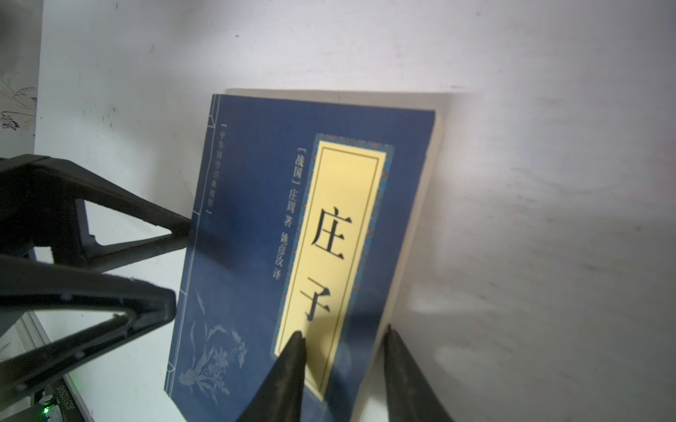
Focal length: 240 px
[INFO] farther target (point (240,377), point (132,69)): point (132,69)
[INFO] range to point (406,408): 0.064 m
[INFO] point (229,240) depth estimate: 0.121 m
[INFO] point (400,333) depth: 0.091 m
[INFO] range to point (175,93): 0.154 m
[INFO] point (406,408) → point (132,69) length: 0.259 m
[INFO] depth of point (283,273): 0.100 m
